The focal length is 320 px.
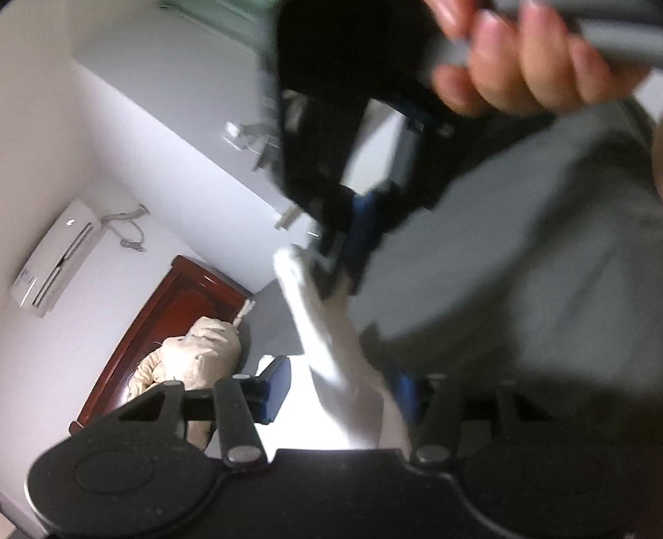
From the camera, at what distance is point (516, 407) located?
7.5 centimetres

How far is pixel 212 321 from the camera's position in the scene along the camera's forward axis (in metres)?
1.227

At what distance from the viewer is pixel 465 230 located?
11.32 inches

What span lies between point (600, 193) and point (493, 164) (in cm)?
18.3

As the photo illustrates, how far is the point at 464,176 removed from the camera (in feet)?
1.210

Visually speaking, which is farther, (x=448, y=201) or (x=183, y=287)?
(x=183, y=287)

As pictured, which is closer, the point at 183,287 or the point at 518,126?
the point at 518,126

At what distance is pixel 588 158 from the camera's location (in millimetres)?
174

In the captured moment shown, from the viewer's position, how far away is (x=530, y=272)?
17.6 cm

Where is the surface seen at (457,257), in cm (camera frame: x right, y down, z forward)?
(11.3, -1.2, 27.3)

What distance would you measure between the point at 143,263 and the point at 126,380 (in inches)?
30.29

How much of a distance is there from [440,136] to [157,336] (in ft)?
6.597

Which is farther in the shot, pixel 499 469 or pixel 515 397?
pixel 515 397

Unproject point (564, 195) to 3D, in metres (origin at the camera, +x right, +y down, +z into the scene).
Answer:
(0.168, -0.056, 0.183)

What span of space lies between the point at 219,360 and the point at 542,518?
35.00 inches

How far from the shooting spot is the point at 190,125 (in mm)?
1055

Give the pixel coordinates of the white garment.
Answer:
(334, 333)

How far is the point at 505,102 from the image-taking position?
0.231ft
